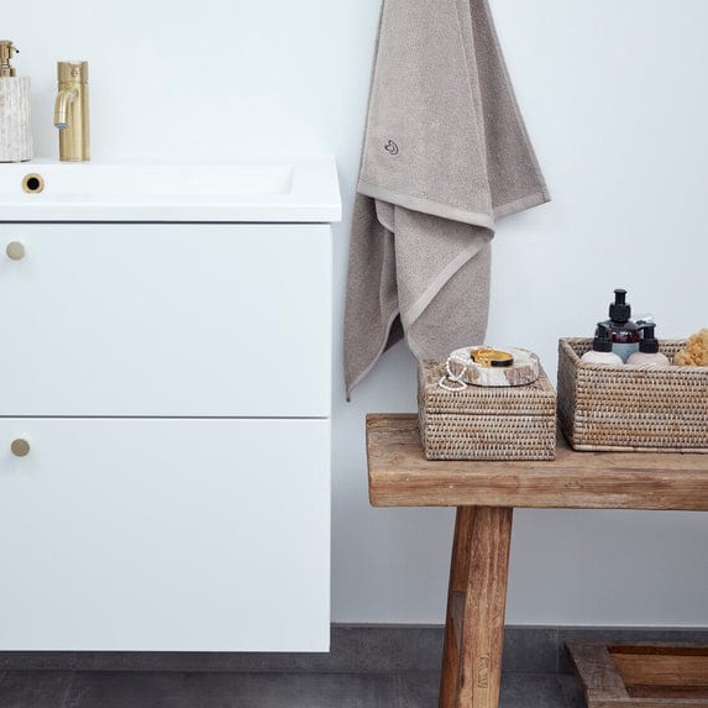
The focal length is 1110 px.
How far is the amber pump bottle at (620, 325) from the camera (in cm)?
169.3
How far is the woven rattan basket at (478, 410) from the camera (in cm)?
158.1
